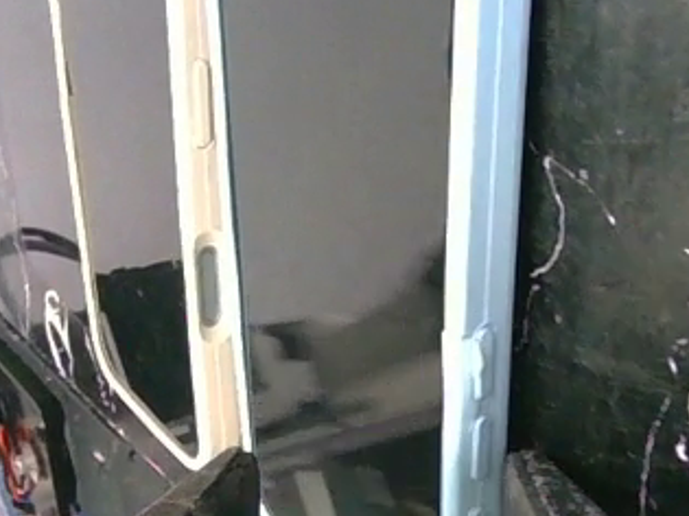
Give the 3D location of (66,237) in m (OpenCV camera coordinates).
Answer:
(-0.091, -0.006, 0.324)

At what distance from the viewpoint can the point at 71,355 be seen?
360 millimetres

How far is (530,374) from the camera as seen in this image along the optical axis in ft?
0.47

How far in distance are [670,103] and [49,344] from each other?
1.028 ft

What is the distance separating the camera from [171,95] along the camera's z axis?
207mm

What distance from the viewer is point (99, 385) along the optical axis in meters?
0.34

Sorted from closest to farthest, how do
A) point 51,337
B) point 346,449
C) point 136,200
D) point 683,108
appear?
point 683,108, point 346,449, point 136,200, point 51,337

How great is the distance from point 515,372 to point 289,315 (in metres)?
0.06

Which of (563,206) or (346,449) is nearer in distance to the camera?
(563,206)

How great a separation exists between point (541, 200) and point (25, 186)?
264mm

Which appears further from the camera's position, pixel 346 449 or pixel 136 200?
pixel 136 200

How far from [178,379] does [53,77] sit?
0.11 metres

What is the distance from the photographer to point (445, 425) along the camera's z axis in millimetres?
149

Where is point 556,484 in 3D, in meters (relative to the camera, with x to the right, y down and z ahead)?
(0.028, 0.030, 0.120)

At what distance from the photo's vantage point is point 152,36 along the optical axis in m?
0.21

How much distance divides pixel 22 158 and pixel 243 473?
0.24 meters

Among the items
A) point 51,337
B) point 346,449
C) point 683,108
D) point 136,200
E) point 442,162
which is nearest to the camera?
point 683,108

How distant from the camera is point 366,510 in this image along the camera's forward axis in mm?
176

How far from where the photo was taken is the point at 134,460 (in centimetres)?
33.1

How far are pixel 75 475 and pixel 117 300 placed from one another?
0.17 m

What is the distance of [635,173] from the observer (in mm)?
120

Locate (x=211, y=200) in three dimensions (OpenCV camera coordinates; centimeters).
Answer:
(-2.7, -1.2, 20.4)
